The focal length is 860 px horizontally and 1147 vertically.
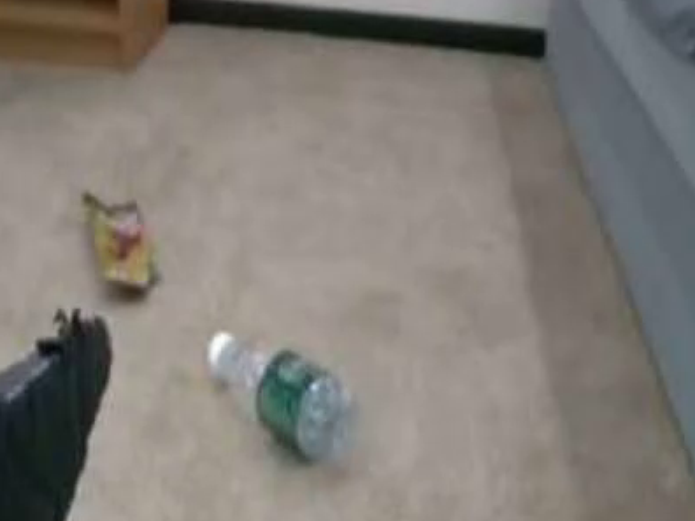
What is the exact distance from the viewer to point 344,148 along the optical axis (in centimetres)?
139.1

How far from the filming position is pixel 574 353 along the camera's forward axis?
943mm

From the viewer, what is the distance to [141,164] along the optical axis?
1.286 m

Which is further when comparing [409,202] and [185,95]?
[185,95]

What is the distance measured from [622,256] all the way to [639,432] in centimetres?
25.6

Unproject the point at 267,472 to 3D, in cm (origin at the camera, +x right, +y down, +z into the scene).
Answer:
(-7.1, 14.4, 76.1)

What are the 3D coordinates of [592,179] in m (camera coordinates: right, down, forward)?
(0.359, -0.087, 1.238)

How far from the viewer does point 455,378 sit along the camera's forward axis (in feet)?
2.937

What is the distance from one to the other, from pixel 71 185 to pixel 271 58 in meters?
0.622

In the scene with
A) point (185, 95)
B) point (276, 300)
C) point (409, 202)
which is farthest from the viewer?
point (185, 95)

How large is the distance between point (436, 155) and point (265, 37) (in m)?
0.600

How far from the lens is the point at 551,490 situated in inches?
29.97

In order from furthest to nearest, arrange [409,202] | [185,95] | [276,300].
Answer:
[185,95], [409,202], [276,300]

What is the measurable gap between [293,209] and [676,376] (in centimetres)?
56.9

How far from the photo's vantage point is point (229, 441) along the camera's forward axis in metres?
0.793

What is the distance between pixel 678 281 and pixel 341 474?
1.180 feet

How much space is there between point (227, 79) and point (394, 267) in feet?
2.151

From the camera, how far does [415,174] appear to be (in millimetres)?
1330

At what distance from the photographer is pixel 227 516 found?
714 mm

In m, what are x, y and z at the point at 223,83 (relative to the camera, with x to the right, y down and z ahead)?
(-0.226, -0.242, 1.612)

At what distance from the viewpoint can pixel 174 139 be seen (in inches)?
53.92

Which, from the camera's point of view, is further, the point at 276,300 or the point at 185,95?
the point at 185,95
